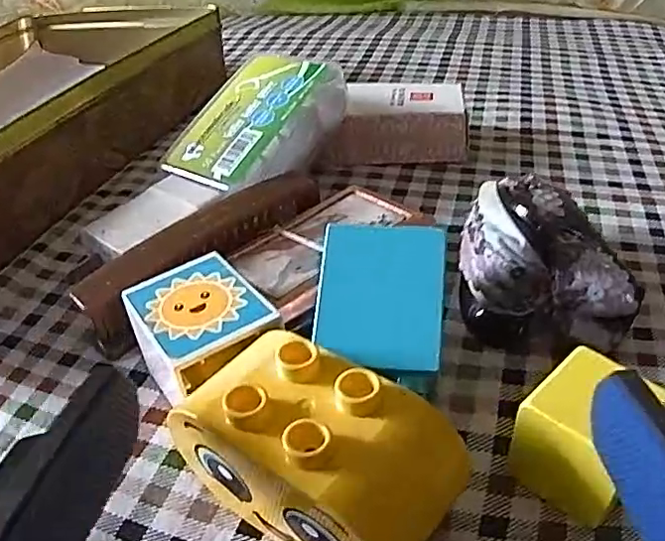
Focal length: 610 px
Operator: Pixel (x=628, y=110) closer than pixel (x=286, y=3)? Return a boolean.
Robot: True
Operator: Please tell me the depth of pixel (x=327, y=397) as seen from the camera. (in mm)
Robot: 120
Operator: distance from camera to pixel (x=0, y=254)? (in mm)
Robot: 228
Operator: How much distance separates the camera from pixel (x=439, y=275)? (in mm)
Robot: 149
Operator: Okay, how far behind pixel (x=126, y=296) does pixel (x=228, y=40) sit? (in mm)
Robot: 304
